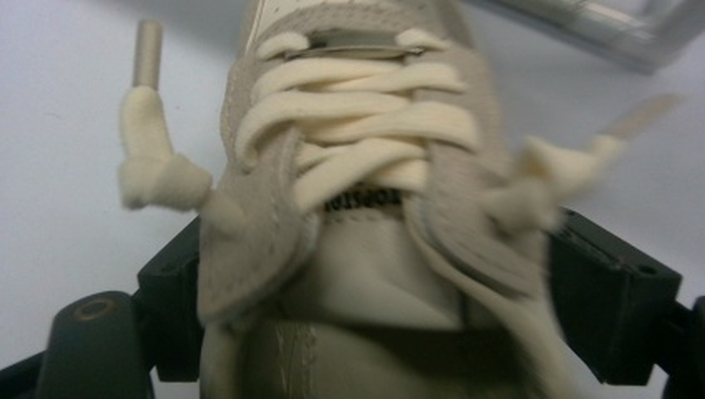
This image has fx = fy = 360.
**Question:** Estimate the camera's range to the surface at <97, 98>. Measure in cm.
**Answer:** Looks like 13.2 centimeters.

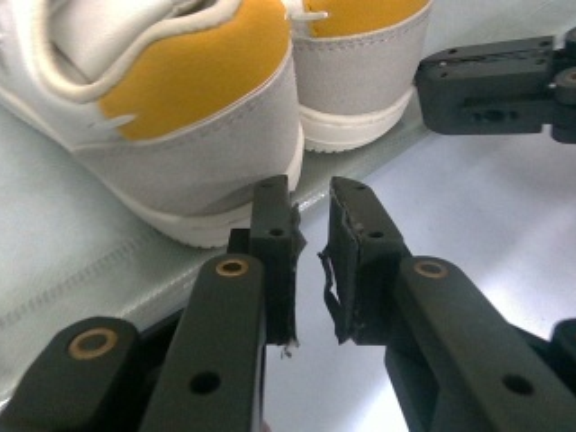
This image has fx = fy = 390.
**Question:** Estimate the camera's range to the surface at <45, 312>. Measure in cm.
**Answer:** Looks like 12.3 centimeters.

